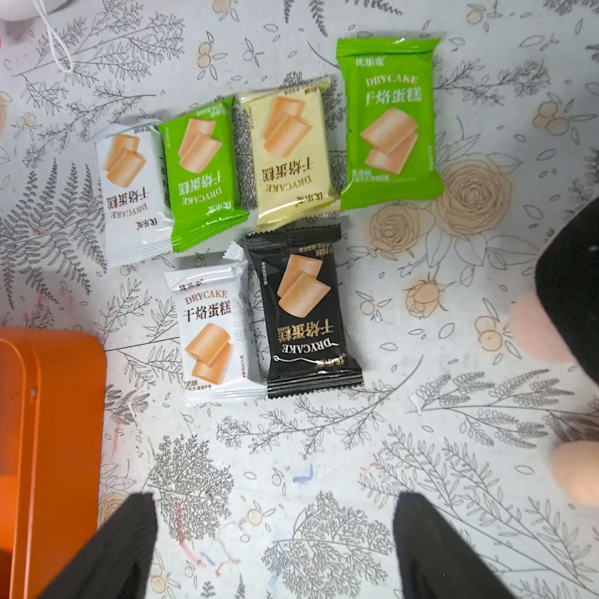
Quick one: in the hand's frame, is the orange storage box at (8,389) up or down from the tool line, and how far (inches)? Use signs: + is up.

-3.6

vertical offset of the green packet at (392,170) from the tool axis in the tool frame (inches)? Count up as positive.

2.3

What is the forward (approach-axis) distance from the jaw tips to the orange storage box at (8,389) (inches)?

6.2

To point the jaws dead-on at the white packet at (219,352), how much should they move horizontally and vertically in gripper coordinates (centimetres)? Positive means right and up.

-3.4, -3.5

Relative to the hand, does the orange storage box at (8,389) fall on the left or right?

left

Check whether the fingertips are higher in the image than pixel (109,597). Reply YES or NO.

YES

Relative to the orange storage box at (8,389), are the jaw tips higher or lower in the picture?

lower

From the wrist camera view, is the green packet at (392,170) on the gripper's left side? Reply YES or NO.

NO

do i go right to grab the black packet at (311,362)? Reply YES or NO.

YES

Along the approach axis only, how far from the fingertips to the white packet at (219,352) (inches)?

4.7

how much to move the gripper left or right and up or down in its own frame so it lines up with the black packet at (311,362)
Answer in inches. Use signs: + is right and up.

0.7, -1.2

